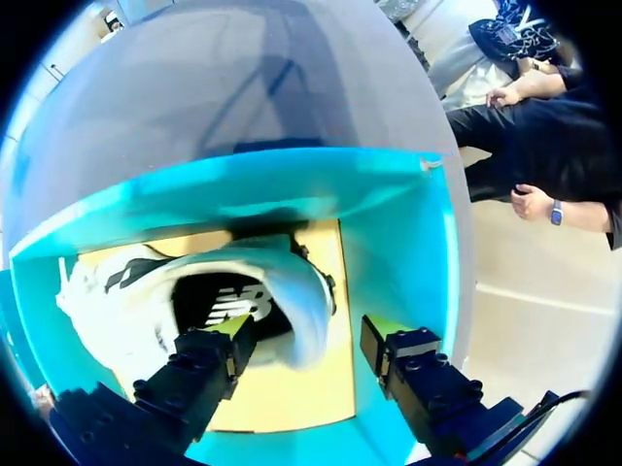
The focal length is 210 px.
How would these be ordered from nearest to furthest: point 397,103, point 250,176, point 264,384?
1. point 250,176
2. point 264,384
3. point 397,103

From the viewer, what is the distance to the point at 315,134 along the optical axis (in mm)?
207

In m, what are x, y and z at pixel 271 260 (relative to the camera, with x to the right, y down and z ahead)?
(-0.020, 0.012, 0.108)

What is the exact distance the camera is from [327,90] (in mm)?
210

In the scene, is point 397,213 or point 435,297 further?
point 397,213

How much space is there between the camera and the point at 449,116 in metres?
0.532

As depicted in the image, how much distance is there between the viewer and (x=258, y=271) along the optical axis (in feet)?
0.310

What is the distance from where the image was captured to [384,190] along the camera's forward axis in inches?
3.92

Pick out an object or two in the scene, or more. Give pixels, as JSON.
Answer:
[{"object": "white sneaker", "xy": [127, 311]}]

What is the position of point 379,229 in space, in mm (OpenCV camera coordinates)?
(45, -5, 127)

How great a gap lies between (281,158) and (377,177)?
0.040m

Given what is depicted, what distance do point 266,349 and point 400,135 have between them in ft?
0.908

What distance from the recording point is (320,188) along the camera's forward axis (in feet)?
0.298

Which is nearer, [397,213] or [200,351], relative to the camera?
[200,351]

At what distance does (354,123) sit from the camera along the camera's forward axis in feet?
0.707

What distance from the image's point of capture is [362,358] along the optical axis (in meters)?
0.184

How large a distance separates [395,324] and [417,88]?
358mm

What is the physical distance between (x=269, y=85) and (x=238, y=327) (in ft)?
0.834
